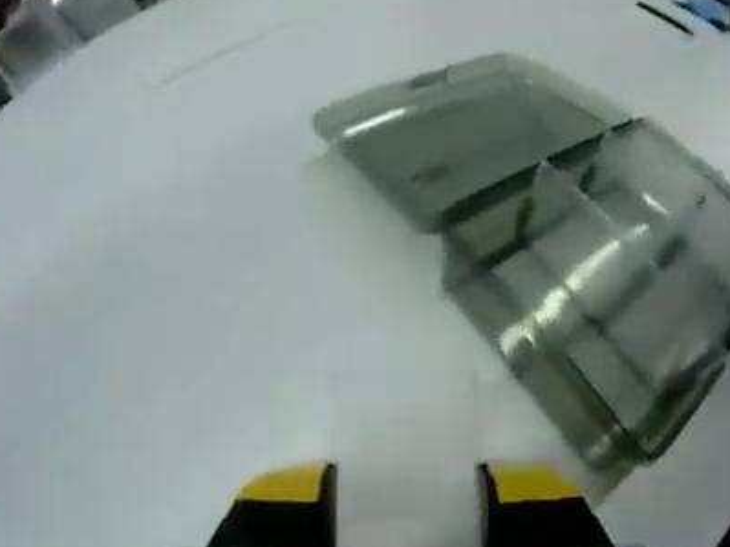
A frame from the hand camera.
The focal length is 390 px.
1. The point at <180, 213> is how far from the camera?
0.233 m.
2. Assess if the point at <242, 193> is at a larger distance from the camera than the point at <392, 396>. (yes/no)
Yes.
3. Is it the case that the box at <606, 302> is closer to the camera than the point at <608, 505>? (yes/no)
No.
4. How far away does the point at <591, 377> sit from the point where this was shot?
0.147 m.
